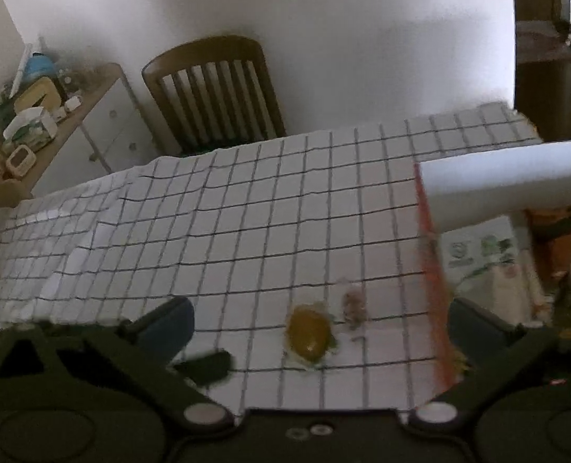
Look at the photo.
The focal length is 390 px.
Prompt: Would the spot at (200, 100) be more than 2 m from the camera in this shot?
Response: No.

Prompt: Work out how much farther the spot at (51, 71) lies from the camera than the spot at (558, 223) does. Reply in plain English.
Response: Depth-wise, the spot at (51, 71) exceeds the spot at (558, 223) by 0.757 m.

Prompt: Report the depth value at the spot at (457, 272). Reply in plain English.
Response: The spot at (457, 272) lies at roughly 0.336 m from the camera.

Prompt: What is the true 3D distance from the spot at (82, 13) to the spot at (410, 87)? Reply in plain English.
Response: The Euclidean distance from the spot at (82, 13) to the spot at (410, 87) measures 1.123 m.

